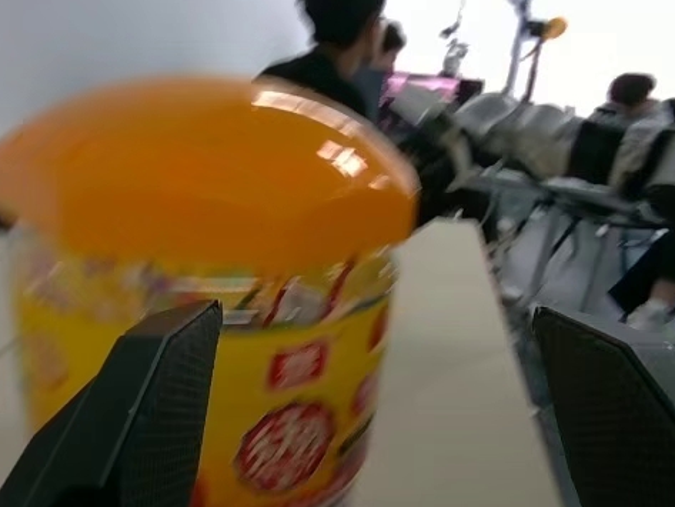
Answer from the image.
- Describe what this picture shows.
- A large yellow container with an orange lid stands on a pale surface between two dark gripper fingers, with people and chairs in the room behind.
- Distance of the jar seen at [293, 406] from the lens in inches?
- 5.8in
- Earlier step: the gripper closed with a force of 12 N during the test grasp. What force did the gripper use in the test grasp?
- The gripper used a force of 12 N.
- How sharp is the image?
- Blurry overall
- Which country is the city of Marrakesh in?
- Marrakesh is in Morocco.
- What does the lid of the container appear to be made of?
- Plastic
